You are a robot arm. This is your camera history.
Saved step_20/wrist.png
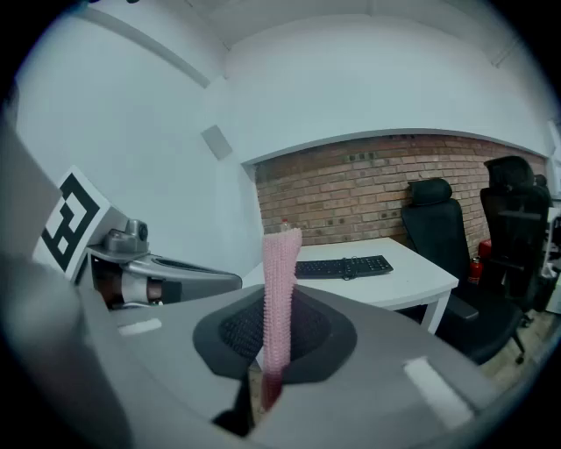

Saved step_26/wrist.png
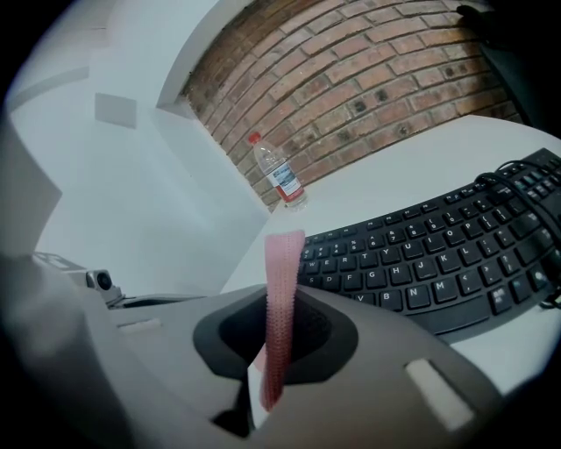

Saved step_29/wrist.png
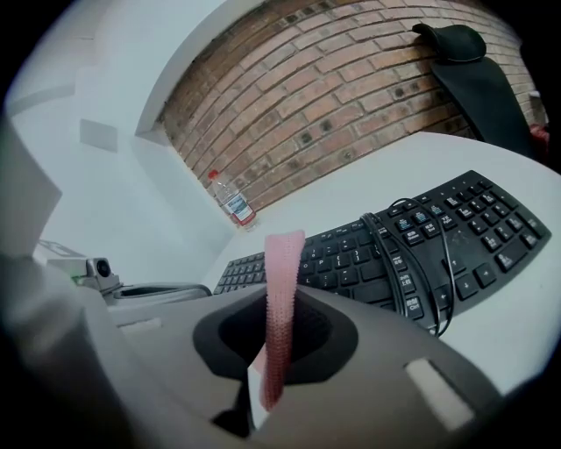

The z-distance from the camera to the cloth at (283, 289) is 3.2 inches.
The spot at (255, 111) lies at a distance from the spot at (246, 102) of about 2.0 inches.
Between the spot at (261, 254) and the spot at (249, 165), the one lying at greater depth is the spot at (249, 165).
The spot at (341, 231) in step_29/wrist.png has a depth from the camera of 6.1 inches.
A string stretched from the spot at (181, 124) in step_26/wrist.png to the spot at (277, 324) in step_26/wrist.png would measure 28.5 inches.
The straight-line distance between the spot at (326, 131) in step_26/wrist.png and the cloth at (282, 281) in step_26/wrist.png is 17.9 inches.
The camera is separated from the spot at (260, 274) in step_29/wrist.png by 7.2 inches.
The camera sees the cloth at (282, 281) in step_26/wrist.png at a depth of 3.2 inches.
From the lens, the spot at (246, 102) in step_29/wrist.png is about 14.5 inches away.
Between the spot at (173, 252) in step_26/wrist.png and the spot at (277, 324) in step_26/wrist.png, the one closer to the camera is the spot at (277, 324) in step_26/wrist.png.
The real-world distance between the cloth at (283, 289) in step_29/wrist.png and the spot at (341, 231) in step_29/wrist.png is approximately 4.3 inches.
